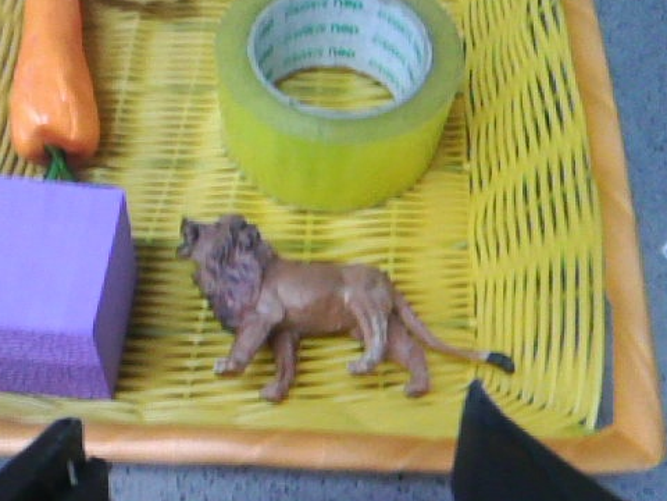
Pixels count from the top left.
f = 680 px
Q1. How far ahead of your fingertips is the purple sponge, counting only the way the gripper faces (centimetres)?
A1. 11 cm.

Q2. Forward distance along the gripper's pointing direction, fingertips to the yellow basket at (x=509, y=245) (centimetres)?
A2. 18 cm.

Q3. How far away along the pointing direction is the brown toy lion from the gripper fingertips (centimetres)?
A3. 15 cm.

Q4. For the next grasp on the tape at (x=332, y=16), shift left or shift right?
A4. Right.

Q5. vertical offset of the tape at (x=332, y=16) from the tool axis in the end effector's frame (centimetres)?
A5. Up by 7 cm.

